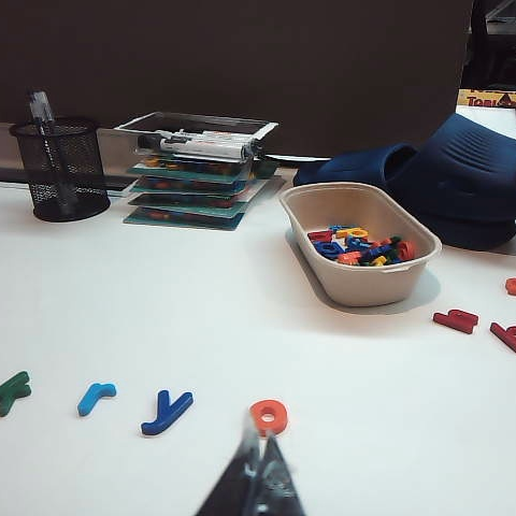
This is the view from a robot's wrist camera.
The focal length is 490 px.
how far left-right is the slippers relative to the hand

17cm to the right.

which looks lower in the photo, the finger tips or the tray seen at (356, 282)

The finger tips.

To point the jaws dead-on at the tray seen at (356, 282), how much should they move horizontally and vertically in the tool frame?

4cm to the right / 14cm down.

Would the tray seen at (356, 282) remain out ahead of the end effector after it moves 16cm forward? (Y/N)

Y.

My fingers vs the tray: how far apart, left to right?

4cm to the right.

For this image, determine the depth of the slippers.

Roughly 49cm.

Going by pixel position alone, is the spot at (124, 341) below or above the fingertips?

Above.

